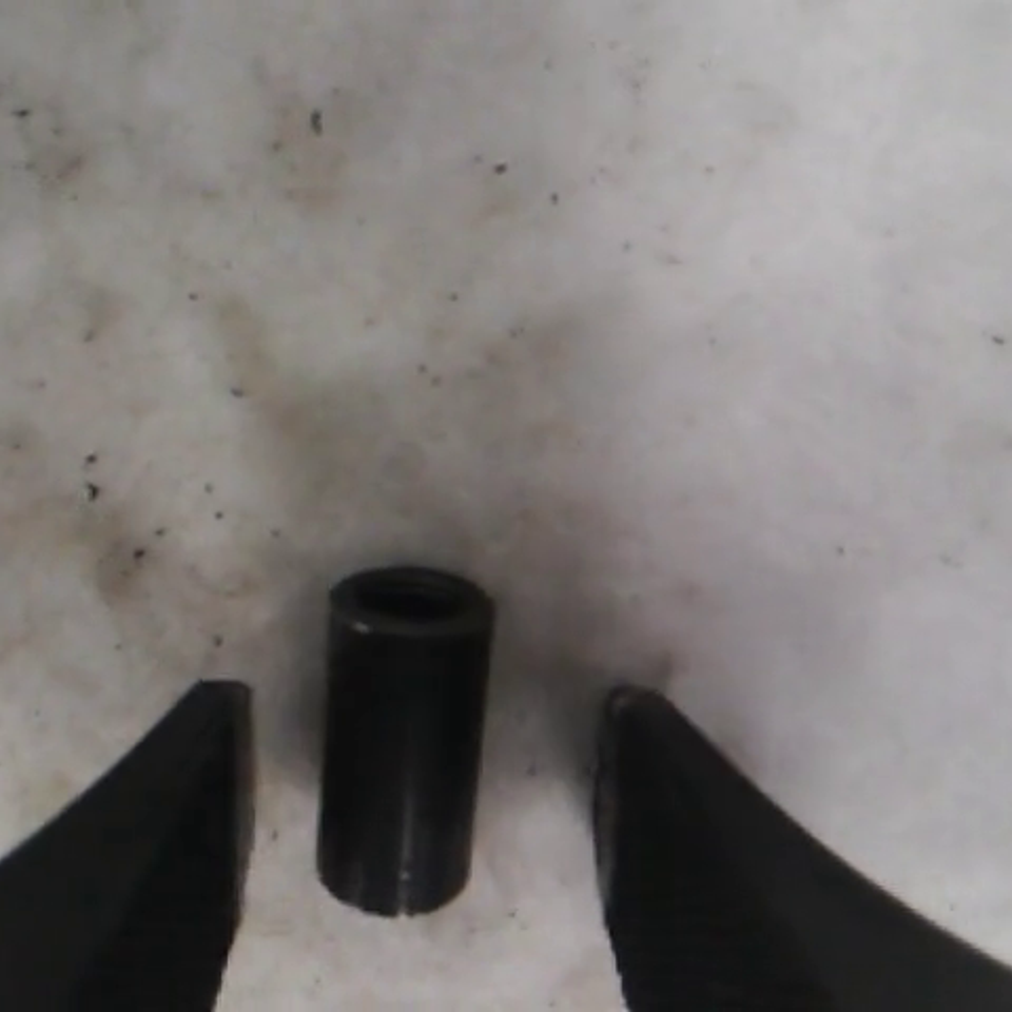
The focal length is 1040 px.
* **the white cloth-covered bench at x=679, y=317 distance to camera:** 11 cm.
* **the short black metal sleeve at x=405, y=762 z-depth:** 11 cm.
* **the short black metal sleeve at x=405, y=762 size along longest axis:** 4 cm.
